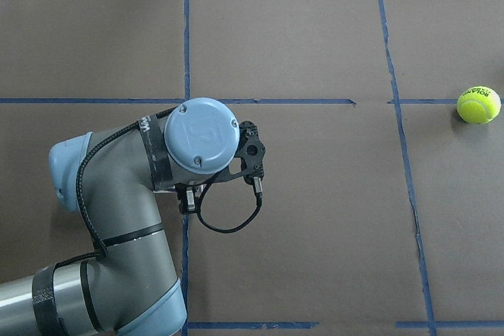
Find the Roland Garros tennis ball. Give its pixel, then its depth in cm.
(476, 104), 83.6 cm
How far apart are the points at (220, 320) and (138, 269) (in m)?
0.34
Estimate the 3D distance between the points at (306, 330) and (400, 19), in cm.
64.3
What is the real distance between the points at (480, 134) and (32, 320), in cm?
82.5
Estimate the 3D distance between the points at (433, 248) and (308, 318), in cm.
24.6
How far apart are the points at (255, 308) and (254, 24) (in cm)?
55.0
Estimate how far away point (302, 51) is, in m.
0.94
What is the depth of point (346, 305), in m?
0.77
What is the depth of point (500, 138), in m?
0.87
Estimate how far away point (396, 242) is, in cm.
80.3
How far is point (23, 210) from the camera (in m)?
0.82
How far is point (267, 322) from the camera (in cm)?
76.1
